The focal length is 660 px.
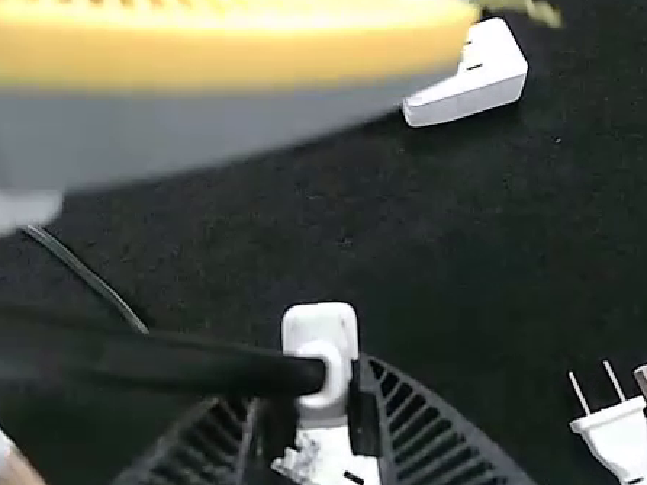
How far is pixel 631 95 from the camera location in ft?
0.866

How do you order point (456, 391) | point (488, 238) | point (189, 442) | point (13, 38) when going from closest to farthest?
point (13, 38) < point (189, 442) < point (456, 391) < point (488, 238)

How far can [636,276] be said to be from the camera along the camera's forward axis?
23.3cm

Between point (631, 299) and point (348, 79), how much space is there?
189 millimetres

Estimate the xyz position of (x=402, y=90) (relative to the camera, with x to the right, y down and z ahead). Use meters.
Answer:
(0.010, -0.019, 0.084)

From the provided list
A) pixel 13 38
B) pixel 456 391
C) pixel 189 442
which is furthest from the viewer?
pixel 456 391

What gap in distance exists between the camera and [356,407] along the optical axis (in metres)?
0.119

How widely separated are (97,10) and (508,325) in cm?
19.1

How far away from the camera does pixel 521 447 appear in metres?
0.212

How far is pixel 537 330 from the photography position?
0.228m

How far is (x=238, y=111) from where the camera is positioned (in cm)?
7.5

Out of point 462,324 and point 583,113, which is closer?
point 462,324

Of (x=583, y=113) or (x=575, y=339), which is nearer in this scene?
(x=575, y=339)

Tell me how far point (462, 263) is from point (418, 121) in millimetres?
61

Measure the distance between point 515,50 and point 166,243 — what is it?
0.153 meters

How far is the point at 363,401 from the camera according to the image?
0.385 feet

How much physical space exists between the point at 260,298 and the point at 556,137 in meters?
0.132

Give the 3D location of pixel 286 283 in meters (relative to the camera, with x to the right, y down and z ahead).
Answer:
(-0.014, 0.015, 0.242)

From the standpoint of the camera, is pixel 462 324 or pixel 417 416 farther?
pixel 462 324

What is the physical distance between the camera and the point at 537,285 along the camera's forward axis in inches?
9.23

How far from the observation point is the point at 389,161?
26.0 cm

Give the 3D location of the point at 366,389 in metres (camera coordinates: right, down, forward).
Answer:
(0.008, 0.027, 0.118)

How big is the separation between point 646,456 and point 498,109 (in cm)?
14.1
